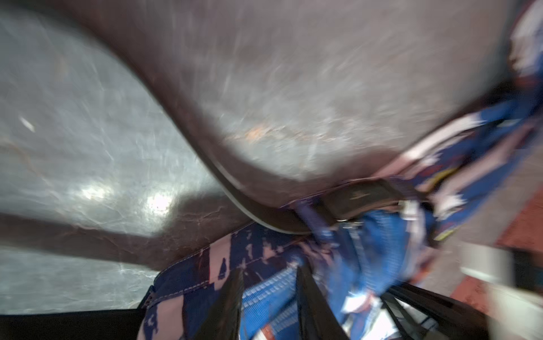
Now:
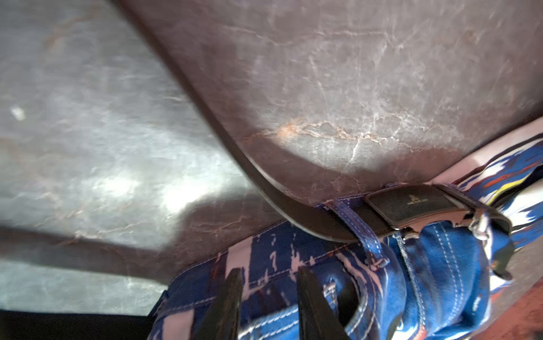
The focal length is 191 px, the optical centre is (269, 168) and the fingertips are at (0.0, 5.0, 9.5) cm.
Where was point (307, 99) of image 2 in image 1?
[268, 109]
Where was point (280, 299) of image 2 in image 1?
[256, 277]
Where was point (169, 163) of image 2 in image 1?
[156, 163]
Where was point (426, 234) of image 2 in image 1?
[371, 219]
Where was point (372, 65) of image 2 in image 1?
[319, 81]
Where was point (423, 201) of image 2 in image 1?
[366, 195]
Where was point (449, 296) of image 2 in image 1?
[387, 264]
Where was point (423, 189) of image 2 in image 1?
[367, 184]
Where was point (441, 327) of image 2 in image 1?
[386, 289]
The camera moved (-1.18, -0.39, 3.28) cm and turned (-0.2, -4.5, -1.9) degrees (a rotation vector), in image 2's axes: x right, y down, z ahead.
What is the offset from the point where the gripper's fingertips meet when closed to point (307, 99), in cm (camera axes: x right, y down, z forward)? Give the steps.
In image 1: (268, 109)
Lens distortion: small
With the camera's turn undone = (268, 109) rotated by (0.2, 4.5, 1.9) degrees = (285, 108)
Parallax in x = 285 − 307 = -22 px
Pixels from centre = 285 − 269 = 16 px
Depth = (focal length × move right − pixels from centre × move ahead) / parallax = (191 × (-1.18) − 16 × 3.28) / (-22) = (-225.38 − 52.48) / (-22) = -277.86 / (-22) = 12.6 cm
Right of the camera ≈ 2.5 cm
Down from the camera ≈ -4.3 cm
From the fingertips = (right, down, depth) − fingertips = (2.5, -4.3, 12.6) − (0.0, 5.0, 9.5) = (2.5, -9.3, 3.1) cm
Between the fingers? no
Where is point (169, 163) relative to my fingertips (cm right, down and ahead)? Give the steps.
In image 1: (156, 163)
Lens distortion: small
With the camera's turn undone = (156, 163) rotated by (0.2, 4.5, 1.9) degrees = (176, 159)
Parallax in x = 176 − 169 = 7 px, too small to triangulate
Depth by eye ≈ 12.2 cm
Right of the camera = (x − centre x) × depth / focal length = (169 − 269) × 12.2 / 191 = -6.4 cm
Down from the camera = (y − centre y) × depth / focal length = (163 − 168) × 12.2 / 191 = -0.3 cm
From the fingertips = (right, down, depth) − fingertips = (-6.4, -0.3, 12.2) − (0.0, 5.0, 9.5) = (-6.4, -5.3, 2.7) cm
Between the fingers? no
